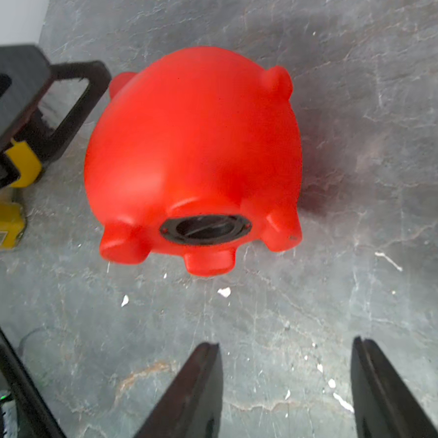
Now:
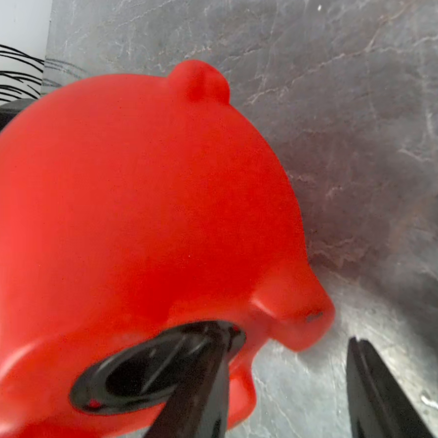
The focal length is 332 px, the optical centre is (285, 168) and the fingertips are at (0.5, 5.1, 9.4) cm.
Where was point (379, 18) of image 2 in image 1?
[352, 41]
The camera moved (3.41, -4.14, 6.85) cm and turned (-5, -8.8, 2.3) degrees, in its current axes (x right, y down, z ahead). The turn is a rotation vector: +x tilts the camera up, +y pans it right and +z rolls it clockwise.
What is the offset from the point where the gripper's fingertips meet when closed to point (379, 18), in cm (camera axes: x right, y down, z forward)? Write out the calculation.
Same point in image 1: (352, 41)
Lens distortion: small
Without the rotation = (352, 41) rotated by (5, 8.8, -2.3) degrees = (405, -4)
Disparity in x = 405 - 379 = 26 px
Pixels from centre = 405 - 285 = 120 px
Depth = (focal length * move right - pixels from centre * move ahead) / disparity = (332 * 3.41 - 120 * 6.85) / 26 = (1132.12 - 822) / 26 = 310.12 / 26 = 11.9 cm
Right of the camera: about 3.4 cm
Down from the camera: about -5.0 cm
From the fingertips = (right, down, depth) - fingertips = (3.4, -5.0, 11.9) - (0.5, 5.1, 9.4) = (2.9, -10.1, 2.5) cm
Is that point where the fingertips would close? no
